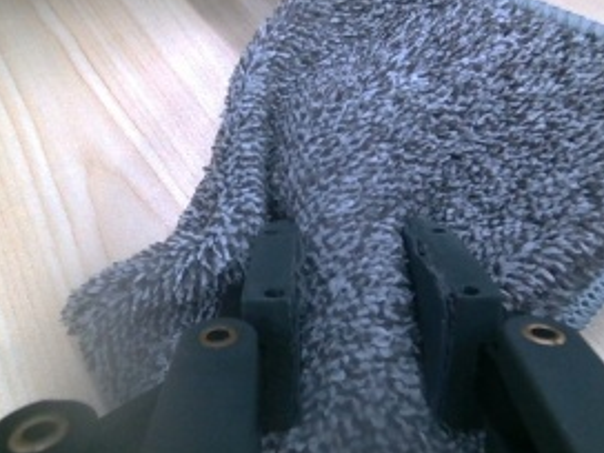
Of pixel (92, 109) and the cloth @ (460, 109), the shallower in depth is the cloth @ (460, 109).
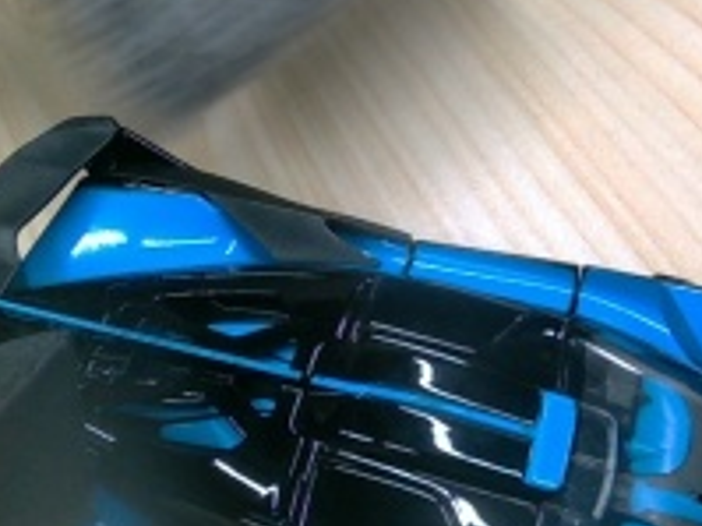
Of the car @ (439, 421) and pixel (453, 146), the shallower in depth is the car @ (439, 421).
